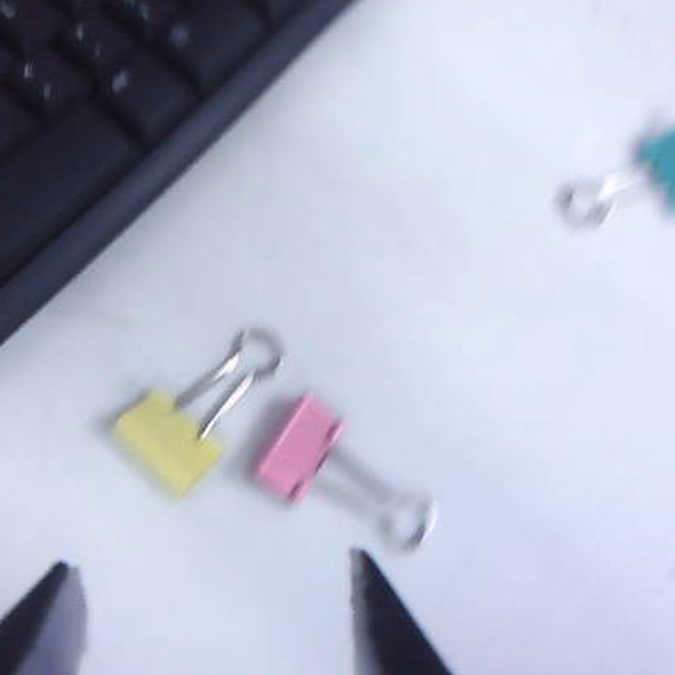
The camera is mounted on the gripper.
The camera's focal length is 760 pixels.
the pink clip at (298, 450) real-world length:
28 millimeters.
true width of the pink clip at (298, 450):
15 millimeters.
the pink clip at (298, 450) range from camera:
196 millimeters.
